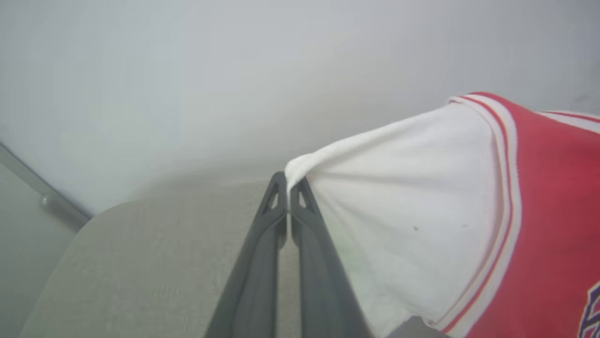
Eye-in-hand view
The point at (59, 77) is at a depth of 16.4 inches.
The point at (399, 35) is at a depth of 15.4 inches.
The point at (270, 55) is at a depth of 16.0 inches.
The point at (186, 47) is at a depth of 15.5 inches.
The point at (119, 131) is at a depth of 19.9 inches.
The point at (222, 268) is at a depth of 11.3 inches.
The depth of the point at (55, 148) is 20.6 inches.
